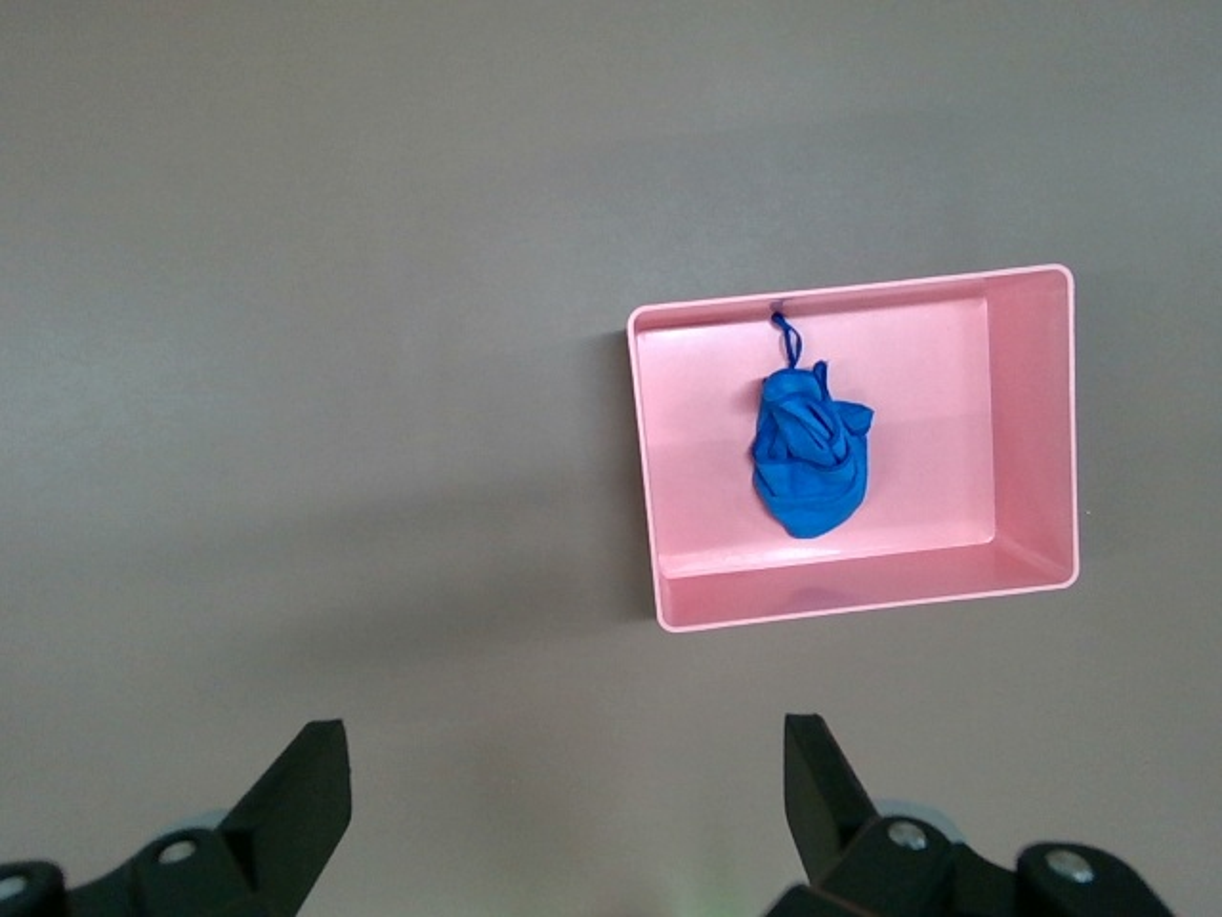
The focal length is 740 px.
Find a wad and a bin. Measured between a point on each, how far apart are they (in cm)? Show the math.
Wad: pixel (812, 461), depth ≈ 59.2 cm
Bin: pixel (936, 440), depth ≈ 63.0 cm
Offset across the image ≈ 11.8 cm
Depth offset = 63.0 - 59.2 = 3.8 cm
Straight-line distance = √(offset across the image² + depth offset²) = √(11.8² + 3.8²) = 12.4 cm
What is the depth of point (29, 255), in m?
0.59
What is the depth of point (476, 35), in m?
0.57
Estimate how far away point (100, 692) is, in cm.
64.9
